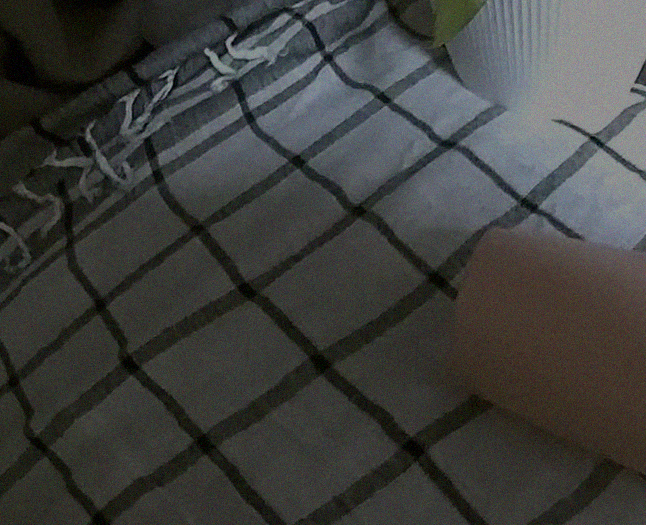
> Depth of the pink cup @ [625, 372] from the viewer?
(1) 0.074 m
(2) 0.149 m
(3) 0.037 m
(2)
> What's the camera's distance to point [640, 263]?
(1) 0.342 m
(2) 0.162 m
(2)
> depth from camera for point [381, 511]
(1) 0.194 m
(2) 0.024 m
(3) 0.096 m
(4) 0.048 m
(1)
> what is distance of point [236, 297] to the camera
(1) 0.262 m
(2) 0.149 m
(1)
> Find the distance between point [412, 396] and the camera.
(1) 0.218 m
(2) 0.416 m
(1)
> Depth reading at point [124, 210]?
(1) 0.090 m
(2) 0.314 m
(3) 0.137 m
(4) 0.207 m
(2)
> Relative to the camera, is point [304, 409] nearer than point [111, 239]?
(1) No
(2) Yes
(2)
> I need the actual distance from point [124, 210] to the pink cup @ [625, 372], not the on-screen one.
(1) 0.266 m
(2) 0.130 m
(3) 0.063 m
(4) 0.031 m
(1)
